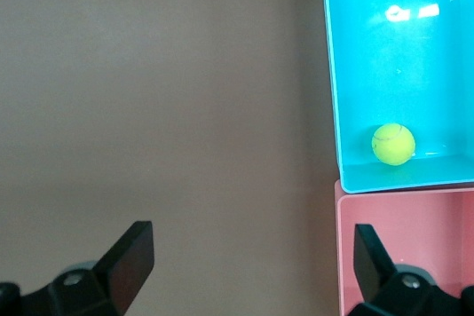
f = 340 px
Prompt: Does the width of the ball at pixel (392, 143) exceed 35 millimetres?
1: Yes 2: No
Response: 1

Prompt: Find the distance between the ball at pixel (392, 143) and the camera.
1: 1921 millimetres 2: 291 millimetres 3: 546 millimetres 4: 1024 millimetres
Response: 3

